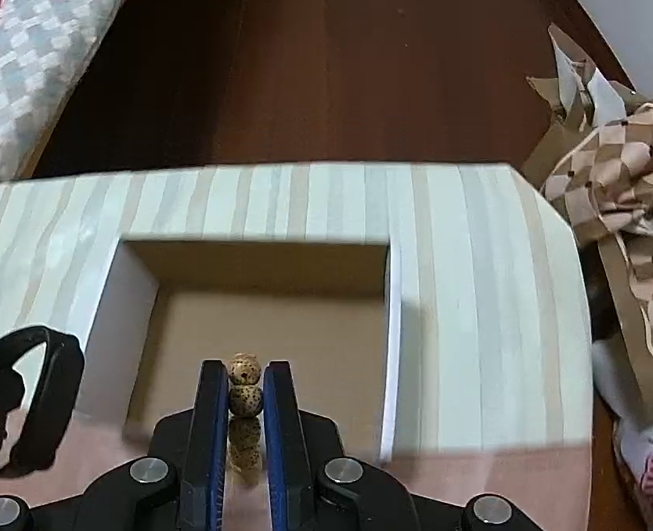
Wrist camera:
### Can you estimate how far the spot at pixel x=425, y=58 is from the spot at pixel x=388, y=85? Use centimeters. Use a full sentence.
The distance from the spot at pixel x=388, y=85 to the spot at pixel x=425, y=58 is 14.4 cm.

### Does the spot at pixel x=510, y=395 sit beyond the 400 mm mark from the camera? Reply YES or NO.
NO.

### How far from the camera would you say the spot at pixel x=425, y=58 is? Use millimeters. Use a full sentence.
The depth of the spot at pixel x=425, y=58 is 1089 mm.

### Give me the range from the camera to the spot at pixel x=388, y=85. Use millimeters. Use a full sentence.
The distance between the lens and the spot at pixel x=388, y=85 is 1049 mm.

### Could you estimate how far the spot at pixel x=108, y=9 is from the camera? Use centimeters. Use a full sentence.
The spot at pixel x=108, y=9 lies at roughly 63.5 cm from the camera.

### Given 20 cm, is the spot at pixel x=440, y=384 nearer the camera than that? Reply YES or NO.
NO.

